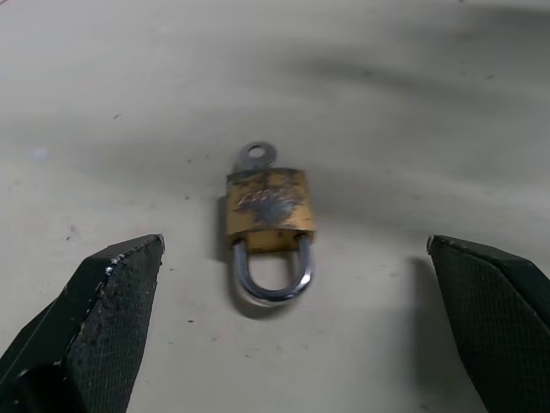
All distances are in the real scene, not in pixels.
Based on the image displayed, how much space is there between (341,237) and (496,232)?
0.04 metres

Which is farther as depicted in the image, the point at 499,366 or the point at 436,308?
the point at 436,308

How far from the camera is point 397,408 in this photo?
8.3cm

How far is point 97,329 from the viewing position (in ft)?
0.21

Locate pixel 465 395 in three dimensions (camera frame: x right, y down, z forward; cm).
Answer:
(4.2, 4.1, 8.5)

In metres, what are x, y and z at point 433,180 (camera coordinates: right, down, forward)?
(0.051, -0.008, 0.126)

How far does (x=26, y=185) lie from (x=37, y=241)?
2.5 centimetres

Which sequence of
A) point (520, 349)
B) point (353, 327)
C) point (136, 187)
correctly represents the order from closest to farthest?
point (520, 349) → point (353, 327) → point (136, 187)

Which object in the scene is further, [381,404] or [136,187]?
[136,187]

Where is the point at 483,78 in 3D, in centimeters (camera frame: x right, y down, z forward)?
(8.6, -5.3, 16.4)

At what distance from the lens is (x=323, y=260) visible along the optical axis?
107 millimetres

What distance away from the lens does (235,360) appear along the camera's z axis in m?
0.09

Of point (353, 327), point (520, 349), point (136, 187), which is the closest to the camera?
point (520, 349)

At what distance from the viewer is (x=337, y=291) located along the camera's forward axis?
3.97 inches

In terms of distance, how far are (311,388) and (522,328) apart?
4.4 centimetres

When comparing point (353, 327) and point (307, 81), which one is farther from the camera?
point (307, 81)

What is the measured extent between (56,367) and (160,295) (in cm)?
4.5

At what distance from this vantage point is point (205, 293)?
0.10 meters

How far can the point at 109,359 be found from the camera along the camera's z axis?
67 mm

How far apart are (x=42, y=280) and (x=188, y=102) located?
8.3 cm

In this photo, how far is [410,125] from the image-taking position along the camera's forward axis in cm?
14.3

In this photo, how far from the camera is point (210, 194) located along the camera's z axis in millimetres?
122
